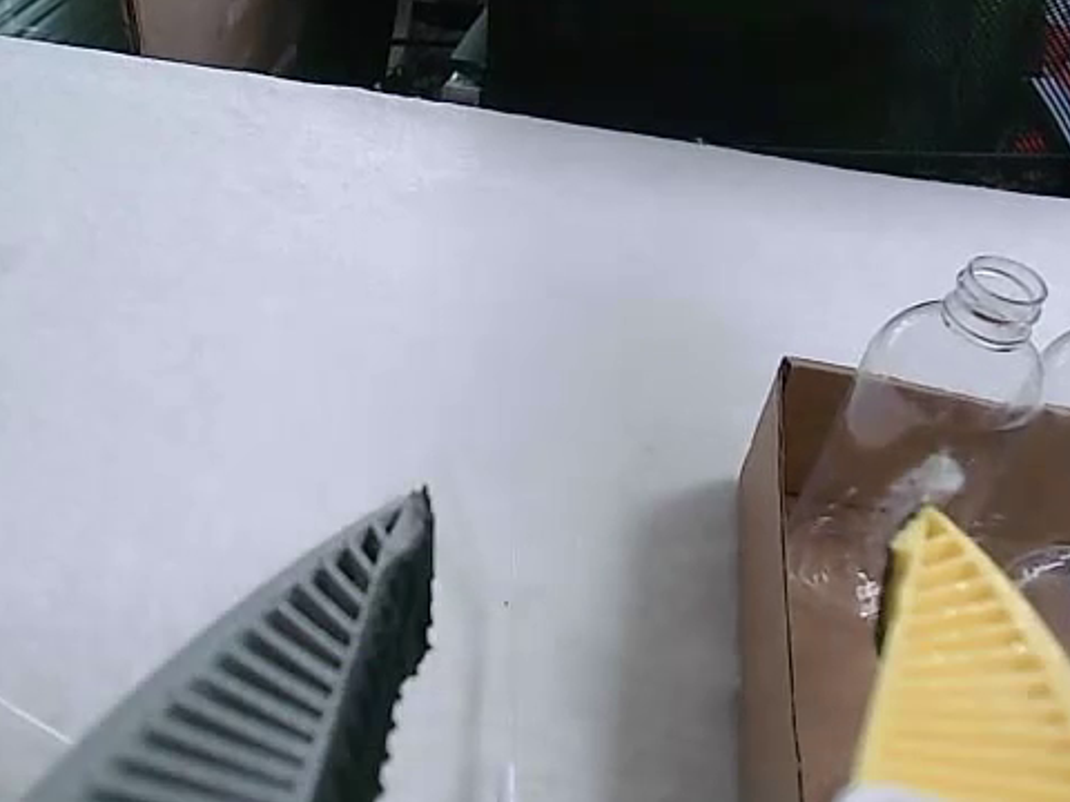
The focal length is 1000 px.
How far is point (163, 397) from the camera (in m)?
0.39
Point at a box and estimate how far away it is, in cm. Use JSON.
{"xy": [810, 664], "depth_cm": 32.9}
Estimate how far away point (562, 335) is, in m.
0.44
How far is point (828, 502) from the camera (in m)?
0.35
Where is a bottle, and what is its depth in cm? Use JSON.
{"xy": [903, 444], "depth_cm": 31.2}
